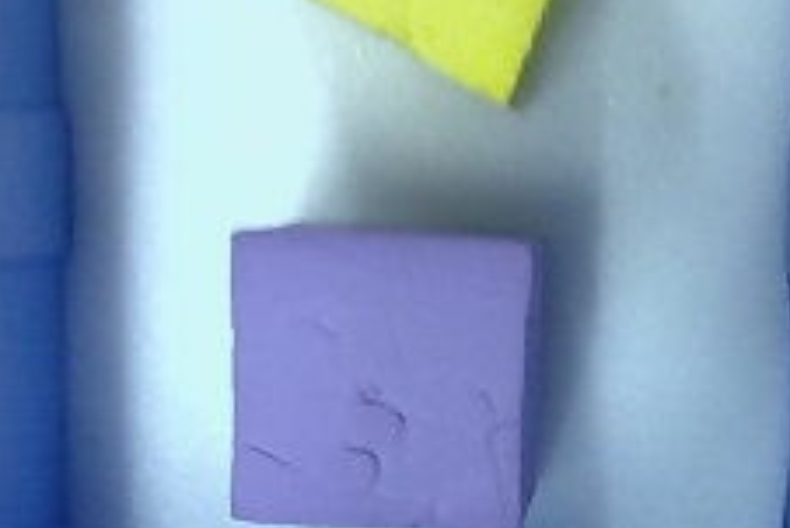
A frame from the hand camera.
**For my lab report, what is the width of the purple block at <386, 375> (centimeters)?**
6.0

